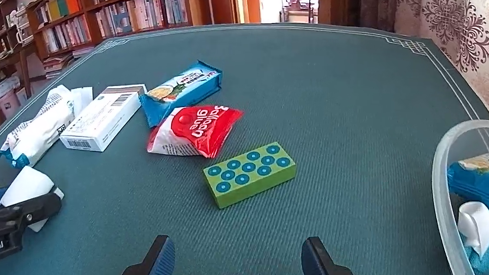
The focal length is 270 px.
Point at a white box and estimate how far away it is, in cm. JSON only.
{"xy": [101, 124], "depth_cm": 24.7}
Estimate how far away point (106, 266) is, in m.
0.16
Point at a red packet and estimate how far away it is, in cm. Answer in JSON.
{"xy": [195, 133], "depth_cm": 20.2}
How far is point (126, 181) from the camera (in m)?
0.21
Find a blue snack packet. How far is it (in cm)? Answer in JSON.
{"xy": [182, 89], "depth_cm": 27.0}
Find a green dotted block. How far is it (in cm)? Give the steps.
Pixel: (250, 173)
Opposite edges: (209, 190), (290, 157)
Size in the image = sqrt((290 - 209)**2 + (190 - 157)**2) = 87 px
Real size ~ 6.1 cm
Depth = focal length * real size / size in the image = 270 * 6.1 / 87 = 18.9 cm
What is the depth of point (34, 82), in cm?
197.8
